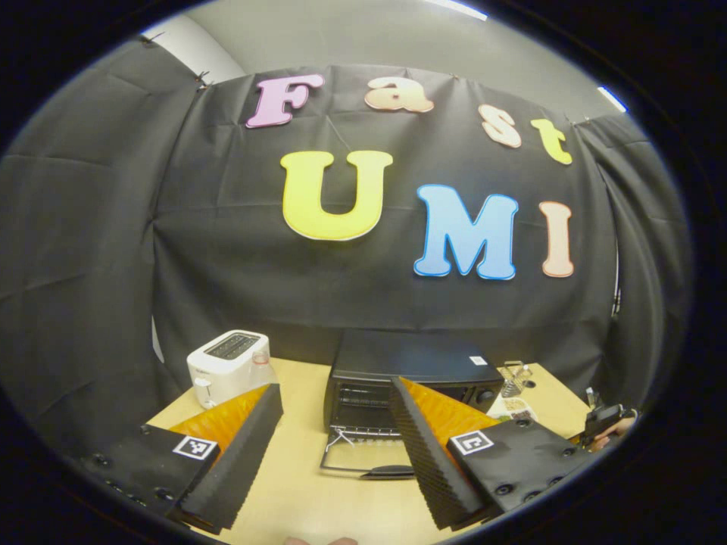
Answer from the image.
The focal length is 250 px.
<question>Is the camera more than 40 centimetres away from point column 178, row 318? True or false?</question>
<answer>true</answer>
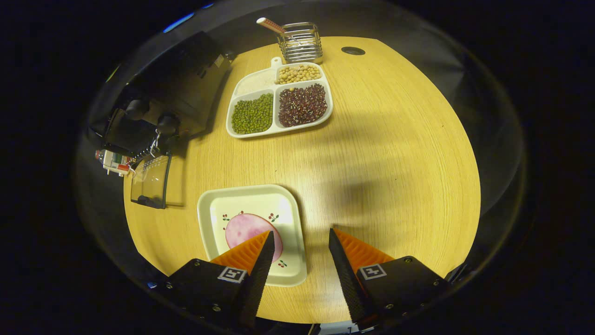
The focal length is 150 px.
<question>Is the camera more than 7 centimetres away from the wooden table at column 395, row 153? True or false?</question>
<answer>true</answer>
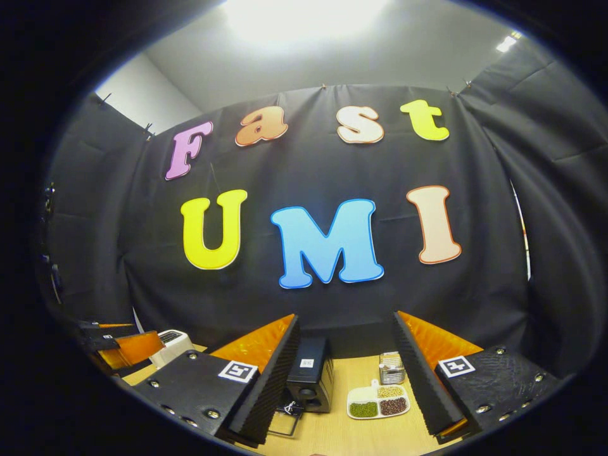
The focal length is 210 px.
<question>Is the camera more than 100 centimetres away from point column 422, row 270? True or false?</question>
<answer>false</answer>
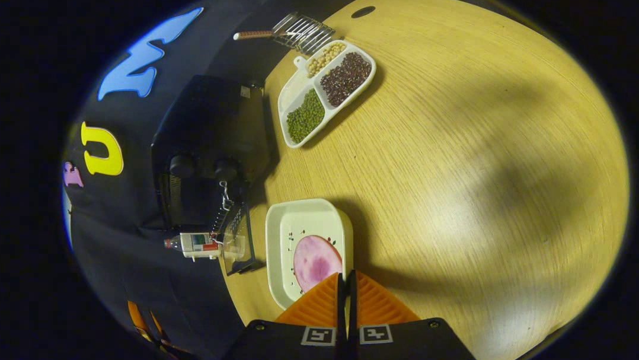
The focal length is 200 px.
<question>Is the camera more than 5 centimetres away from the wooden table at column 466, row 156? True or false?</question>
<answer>true</answer>
